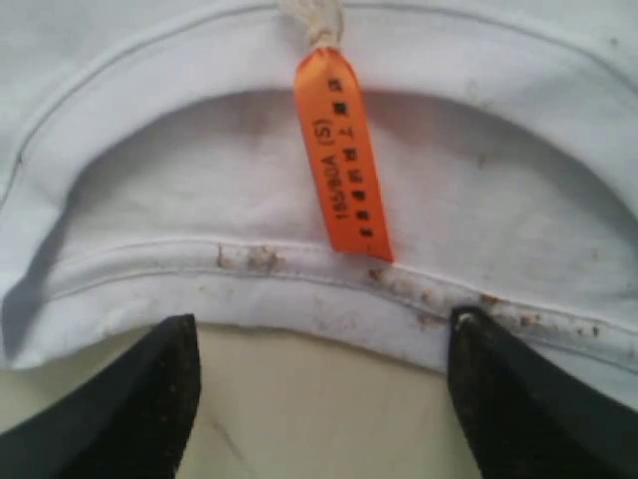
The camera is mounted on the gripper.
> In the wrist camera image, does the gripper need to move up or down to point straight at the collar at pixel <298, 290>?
up
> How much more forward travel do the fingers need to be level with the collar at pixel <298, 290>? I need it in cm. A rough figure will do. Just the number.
1
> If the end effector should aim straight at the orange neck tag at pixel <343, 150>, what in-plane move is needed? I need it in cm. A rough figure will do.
right: 0; up: 5
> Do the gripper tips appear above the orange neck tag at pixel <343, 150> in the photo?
no
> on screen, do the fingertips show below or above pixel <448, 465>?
above
